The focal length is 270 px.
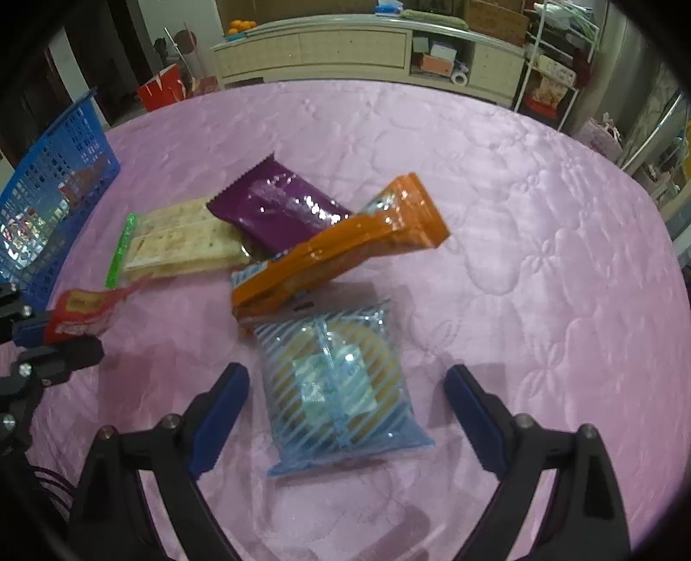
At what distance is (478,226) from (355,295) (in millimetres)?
87

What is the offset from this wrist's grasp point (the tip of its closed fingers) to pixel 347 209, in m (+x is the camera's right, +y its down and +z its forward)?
(-0.001, -0.083, 0.010)

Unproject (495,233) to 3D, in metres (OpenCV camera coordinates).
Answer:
(0.090, -0.036, 0.138)

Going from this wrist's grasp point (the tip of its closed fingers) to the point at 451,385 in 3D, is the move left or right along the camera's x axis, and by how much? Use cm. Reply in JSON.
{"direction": "right", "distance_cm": 4.2}

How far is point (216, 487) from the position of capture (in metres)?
0.09

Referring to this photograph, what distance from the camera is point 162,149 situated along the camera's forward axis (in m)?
0.21

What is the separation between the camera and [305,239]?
0.411ft

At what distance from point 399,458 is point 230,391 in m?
0.07

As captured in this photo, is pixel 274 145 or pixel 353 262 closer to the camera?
pixel 353 262

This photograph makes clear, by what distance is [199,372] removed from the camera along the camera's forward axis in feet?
0.37

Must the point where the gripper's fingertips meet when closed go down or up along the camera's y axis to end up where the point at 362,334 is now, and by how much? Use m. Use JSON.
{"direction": "up", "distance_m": 0.021}

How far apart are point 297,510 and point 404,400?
0.232 feet

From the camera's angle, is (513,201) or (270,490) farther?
(513,201)

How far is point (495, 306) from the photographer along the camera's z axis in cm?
12.0

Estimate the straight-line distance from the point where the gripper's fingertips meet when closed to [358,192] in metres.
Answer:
0.10

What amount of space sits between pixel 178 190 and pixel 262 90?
0.599 ft

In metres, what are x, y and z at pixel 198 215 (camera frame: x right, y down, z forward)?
(-0.093, -0.049, 0.142)

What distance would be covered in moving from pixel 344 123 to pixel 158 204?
0.562ft

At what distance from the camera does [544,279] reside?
0.12m

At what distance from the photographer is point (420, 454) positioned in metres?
0.10

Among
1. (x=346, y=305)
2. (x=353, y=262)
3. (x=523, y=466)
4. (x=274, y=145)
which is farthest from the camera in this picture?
(x=274, y=145)

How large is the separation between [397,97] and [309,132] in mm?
110

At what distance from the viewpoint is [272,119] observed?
204 mm

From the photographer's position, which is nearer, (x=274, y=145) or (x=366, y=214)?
(x=366, y=214)

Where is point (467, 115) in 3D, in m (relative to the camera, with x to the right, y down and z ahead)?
(0.121, -0.179, 0.199)

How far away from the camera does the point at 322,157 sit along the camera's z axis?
17.2 cm

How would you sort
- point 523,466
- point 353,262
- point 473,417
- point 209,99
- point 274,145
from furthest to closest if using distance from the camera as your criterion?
point 209,99
point 274,145
point 353,262
point 473,417
point 523,466
